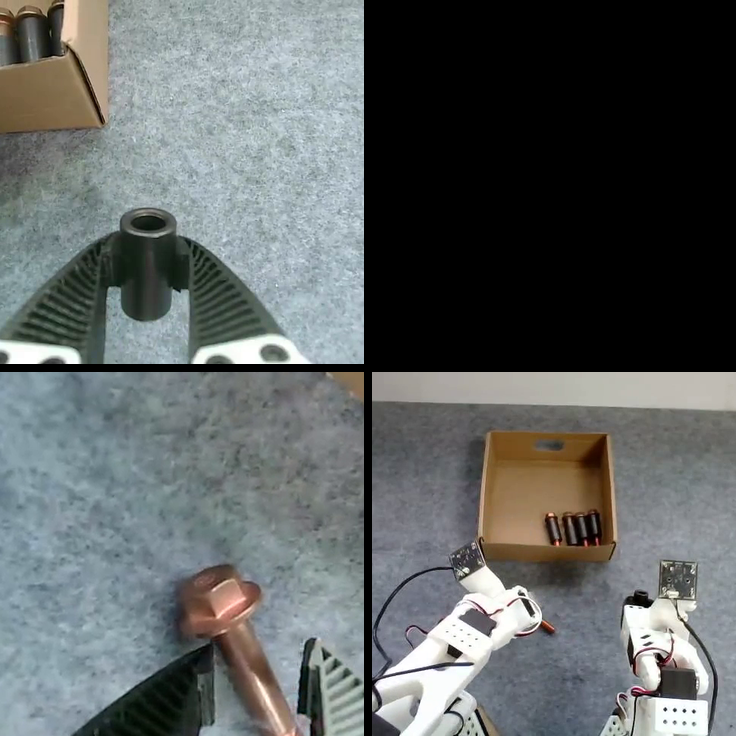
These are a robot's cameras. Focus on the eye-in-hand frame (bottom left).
**What is the distance between the copper bolt located at 244,669 and the surface at 297,563, measured point to point? I need it in cm. Just the number.**
3.0

**Is it more than 30 cm from the camera to the copper bolt located at 244,669? True or false?**
false

**Give me the direct distance from the surface at 34,652 to the surface at 63,682. I need it in cm. Just the number.**
0.9

**Guess how far the surface at 297,563 is from the lens. I need it in cm. Just the number.**
12.4

**More than 20 cm between the camera and the surface at 323,687? True or false?**
false

**The surface at 63,682 — depth? I need it in cm. Just the number.**
11.2

**what is distance between the surface at 248,432 and the surface at 107,488
I need it in cm. Just the number.**
3.5

**Tell me how far it is between the surface at 323,687 and the surface at 165,564. I need it in cm. Just the number.**
4.4

